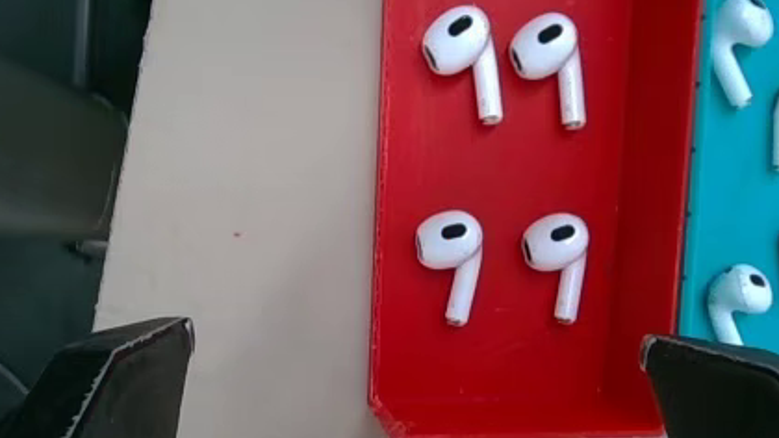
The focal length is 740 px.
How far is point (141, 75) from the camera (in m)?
0.188
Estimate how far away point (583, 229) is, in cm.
19.6
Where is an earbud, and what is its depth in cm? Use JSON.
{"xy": [542, 49], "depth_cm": 19.2}
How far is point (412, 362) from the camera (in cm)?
20.3
